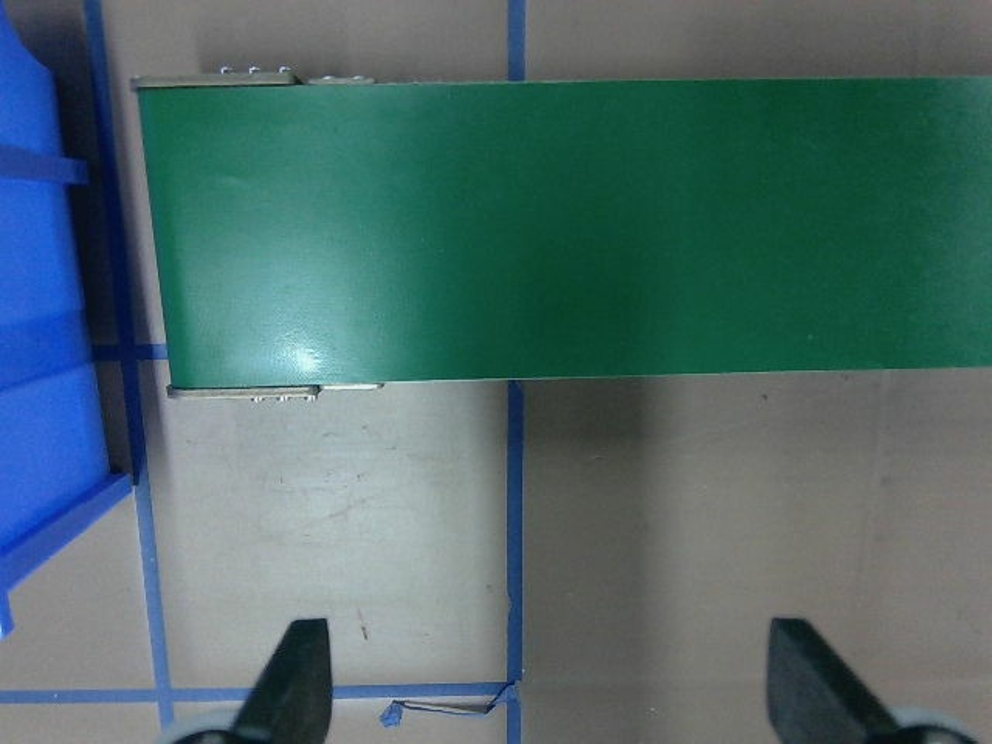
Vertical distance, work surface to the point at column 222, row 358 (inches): 2.7
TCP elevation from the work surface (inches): 11.8
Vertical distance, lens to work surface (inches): 17.5
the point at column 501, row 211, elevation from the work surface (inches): 2.7
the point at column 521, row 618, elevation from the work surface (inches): 0.0
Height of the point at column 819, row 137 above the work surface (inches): 2.7
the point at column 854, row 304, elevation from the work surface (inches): 2.7
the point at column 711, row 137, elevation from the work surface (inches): 2.7
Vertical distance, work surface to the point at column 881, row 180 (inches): 2.7
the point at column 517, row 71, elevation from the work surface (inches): 0.0
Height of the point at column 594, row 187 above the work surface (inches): 2.7
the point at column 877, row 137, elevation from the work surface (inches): 2.7
